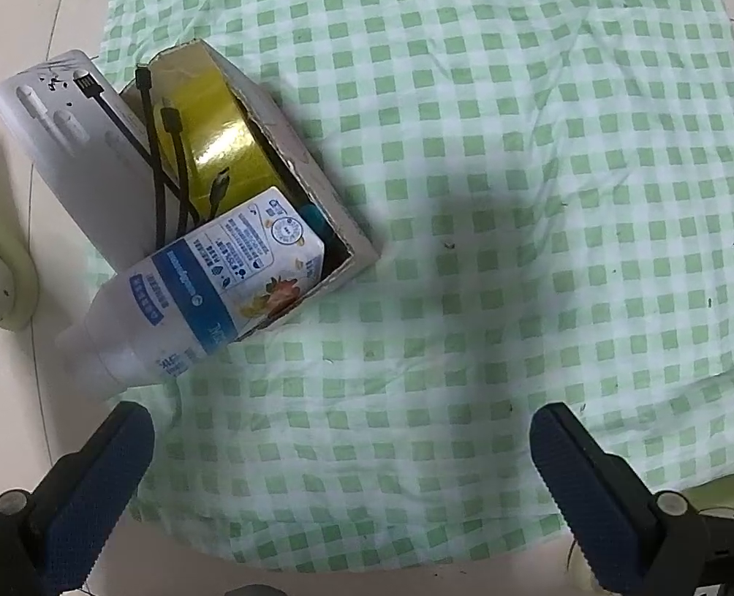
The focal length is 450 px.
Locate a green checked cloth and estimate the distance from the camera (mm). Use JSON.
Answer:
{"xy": [460, 45], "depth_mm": 272}

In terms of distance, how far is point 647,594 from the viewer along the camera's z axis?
4.6 cm

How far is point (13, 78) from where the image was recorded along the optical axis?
0.158 meters

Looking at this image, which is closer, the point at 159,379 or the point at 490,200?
the point at 159,379

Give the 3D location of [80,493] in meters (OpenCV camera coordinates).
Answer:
(-0.054, 0.038, 0.068)

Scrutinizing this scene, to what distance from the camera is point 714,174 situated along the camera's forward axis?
250mm

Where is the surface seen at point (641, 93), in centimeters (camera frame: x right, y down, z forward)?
(19.9, -14.3, 25.5)

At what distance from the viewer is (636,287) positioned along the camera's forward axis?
0.873ft

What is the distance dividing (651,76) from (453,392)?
271 millimetres

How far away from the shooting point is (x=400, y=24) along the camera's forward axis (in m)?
0.277

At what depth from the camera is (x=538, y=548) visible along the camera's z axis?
284 mm

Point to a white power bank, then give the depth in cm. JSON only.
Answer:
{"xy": [72, 140], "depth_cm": 17.6}

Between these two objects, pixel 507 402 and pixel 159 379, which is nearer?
pixel 159 379

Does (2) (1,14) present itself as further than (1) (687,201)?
Yes

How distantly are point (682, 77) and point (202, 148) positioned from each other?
33.6cm

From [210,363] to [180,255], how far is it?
5.82 inches

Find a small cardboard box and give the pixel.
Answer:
(305, 170)

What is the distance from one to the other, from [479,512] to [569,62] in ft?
1.044

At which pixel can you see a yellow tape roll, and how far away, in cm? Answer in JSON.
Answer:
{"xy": [218, 132], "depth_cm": 19.3}

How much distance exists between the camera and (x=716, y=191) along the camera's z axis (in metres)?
0.251

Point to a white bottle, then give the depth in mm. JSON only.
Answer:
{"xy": [197, 287], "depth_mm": 172}

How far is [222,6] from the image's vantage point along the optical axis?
290 mm
